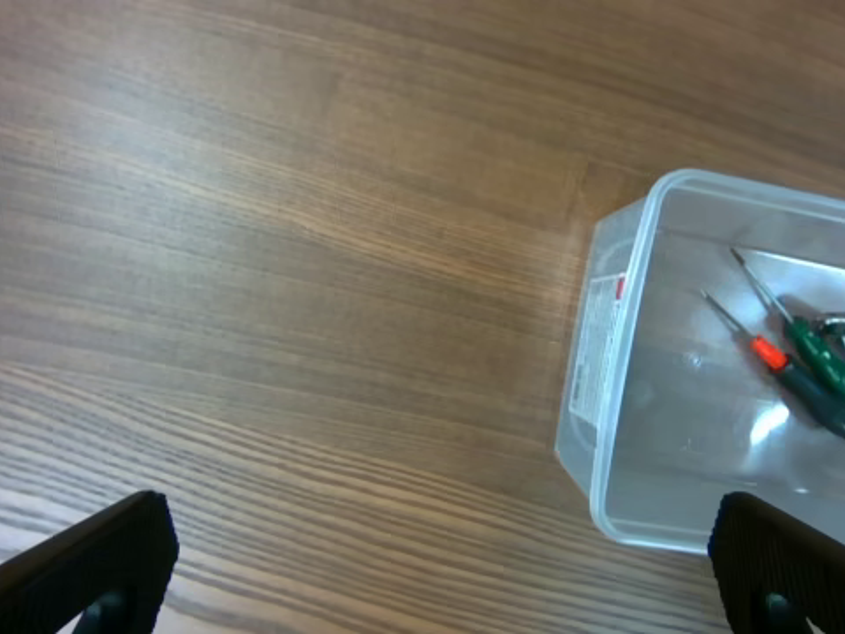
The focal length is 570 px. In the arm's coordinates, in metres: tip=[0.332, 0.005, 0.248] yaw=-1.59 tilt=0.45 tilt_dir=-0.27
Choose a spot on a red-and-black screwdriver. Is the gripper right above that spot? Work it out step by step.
Red-and-black screwdriver: at (837, 414)
Spot straight below the gripper: (397, 361)
Gap right in the image ≈ 0.295 m
Gap up in the image ≈ -0.034 m
Image right, in the arm's axes = (cos(yaw), sin(yaw)) = (cos(-1.59), sin(-1.59)) = (-0.019, -1.000)
Image up, in the arm's axes = (-sin(yaw), cos(yaw)) = (1.000, -0.019)
Move = gap right × image right + gap up × image up = 0.295 × (-0.019, -1.000) + (-0.034) × (1.000, -0.019) = (-0.040, -0.294) m
New position = tip + move = (0.332, 0.005) + (-0.040, -0.294) = (0.292, -0.289) m
Length of the move = √((-0.040)² + (-0.294)²) = 0.297 m
Lined up (within 0.02 m)? 0.297 ≥ 0.02, so no
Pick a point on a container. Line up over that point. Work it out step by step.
Container: at (683, 430)
Spot straight below the gripper: (397, 361)
Gap right in the image ≈ 0.191 m
Gap up in the image ≈ -0.045 m
Image right, in the arm's axes = (cos(yaw), sin(yaw)) = (cos(-1.59), sin(-1.59)) = (-0.019, -1.000)
Image up, in the arm's axes = (-sin(yaw), cos(yaw)) = (1.000, -0.019)
Move = gap right × image right + gap up × image up = 0.191 × (-0.019, -1.000) + (-0.045) × (1.000, -0.019) = (-0.049, -0.190) m
New position = tip + move = (0.332, 0.005) + (-0.049, -0.190) = (0.283, -0.185) m
Length of the move = √((-0.049)² + (-0.190)²) = 0.196 m
Lined up before moving (within 0.02 m)? 0.196 ≥ 0.02, so no
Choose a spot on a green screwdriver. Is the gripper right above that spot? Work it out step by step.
Green screwdriver: at (837, 372)
Spot straight below the gripper: (397, 361)
Gap right in the image ≈ 0.291 m
Gap up in the image ≈ -0.005 m
Image right, in the arm's axes = (cos(yaw), sin(yaw)) = (cos(-1.59), sin(-1.59)) = (-0.019, -1.000)
Image up, in the arm's axes = (-sin(yaw), cos(yaw)) = (1.000, -0.019)
Move = gap right × image right + gap up × image up = 0.291 × (-0.019, -1.000) + (-0.005) × (1.000, -0.019) = (-0.011, -0.291) m
New position = tip + move = (0.332, 0.005) + (-0.011, -0.291) = (0.321, -0.286) m
Length of the move = √((-0.011)² + (-0.291)²) = 0.291 m
Lined up (within 0.02 m)? 0.291 ≥ 0.02, so no
